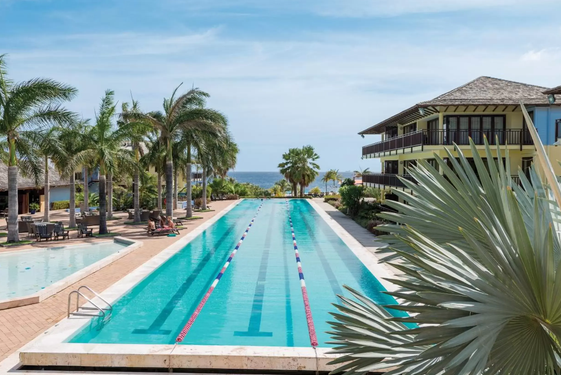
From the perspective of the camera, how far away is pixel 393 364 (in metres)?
2.84

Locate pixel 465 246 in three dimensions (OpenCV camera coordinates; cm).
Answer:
(135, 43, 332)

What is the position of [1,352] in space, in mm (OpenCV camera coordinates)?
(-5001, 2955, 7823)

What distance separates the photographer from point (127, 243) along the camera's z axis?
2033 centimetres

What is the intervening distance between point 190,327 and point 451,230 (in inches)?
324

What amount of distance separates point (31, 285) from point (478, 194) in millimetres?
14416

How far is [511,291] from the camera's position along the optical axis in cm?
229

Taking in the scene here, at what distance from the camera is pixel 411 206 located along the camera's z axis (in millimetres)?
4349

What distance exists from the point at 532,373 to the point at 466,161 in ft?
4.47

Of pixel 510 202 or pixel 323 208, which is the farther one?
pixel 323 208

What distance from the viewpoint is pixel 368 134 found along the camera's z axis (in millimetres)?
43413

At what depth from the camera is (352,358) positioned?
2.83 m

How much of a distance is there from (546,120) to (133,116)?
21870mm

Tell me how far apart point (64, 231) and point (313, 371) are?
1906cm

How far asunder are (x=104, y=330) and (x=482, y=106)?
20.3 meters

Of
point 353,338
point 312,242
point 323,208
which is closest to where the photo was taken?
point 353,338

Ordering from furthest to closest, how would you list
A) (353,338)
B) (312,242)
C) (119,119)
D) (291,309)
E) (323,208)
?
(323,208)
(119,119)
(312,242)
(291,309)
(353,338)

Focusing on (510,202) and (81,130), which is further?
(81,130)

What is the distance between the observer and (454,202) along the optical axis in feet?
11.0

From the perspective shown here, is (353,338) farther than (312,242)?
No

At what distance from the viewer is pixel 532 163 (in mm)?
4524

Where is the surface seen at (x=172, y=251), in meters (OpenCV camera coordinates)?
(-4.48, 2.64, 18.25)

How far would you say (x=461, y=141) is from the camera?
22.3m
